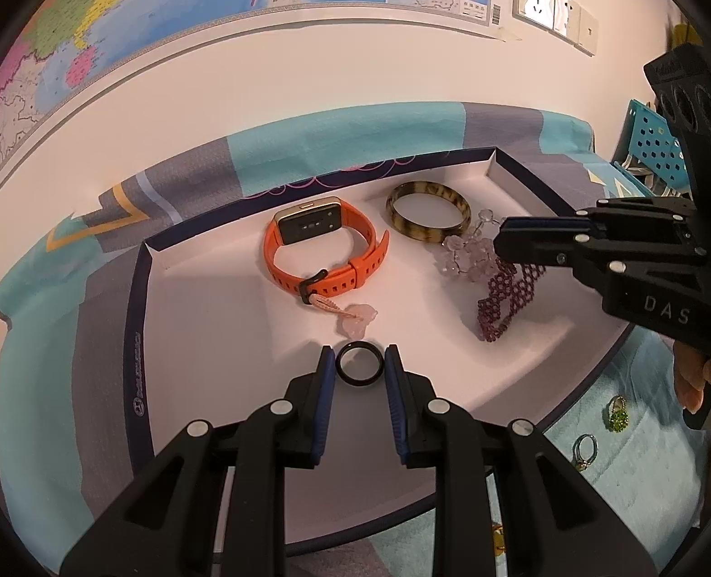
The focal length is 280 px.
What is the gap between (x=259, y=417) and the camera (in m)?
0.073

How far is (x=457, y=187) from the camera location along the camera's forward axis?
0.694 ft

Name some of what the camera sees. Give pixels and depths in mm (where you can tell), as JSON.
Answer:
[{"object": "clear bead bracelet", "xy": [464, 257]}, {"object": "tortoiseshell bangle", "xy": [428, 211]}, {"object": "black ring", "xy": [359, 364]}, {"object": "pink charm", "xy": [355, 320], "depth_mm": 140}, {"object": "orange smartwatch", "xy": [319, 245], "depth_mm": 175}, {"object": "purple beaded bracelet", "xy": [510, 295]}]

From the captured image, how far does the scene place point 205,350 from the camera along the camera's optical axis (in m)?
0.133

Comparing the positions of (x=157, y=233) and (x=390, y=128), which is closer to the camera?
(x=157, y=233)

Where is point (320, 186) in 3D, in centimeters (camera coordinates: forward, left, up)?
(17.9, 2.4, 6.9)

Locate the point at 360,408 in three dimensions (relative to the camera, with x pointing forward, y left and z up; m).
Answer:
(0.118, -0.002, -0.054)

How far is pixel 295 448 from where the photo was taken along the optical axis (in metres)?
0.066

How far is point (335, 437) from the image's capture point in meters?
0.110

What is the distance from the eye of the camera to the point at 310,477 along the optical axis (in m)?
0.099

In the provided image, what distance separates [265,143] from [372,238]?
0.473ft

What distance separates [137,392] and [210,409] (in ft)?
0.129

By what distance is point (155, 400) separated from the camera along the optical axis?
10.4 cm

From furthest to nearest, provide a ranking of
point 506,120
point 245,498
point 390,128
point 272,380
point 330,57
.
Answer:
point 506,120 > point 390,128 > point 330,57 > point 272,380 > point 245,498

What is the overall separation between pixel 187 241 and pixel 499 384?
20.7 centimetres

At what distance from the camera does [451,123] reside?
0.847 feet

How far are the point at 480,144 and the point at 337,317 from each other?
0.964ft

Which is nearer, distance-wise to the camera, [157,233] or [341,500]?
[341,500]
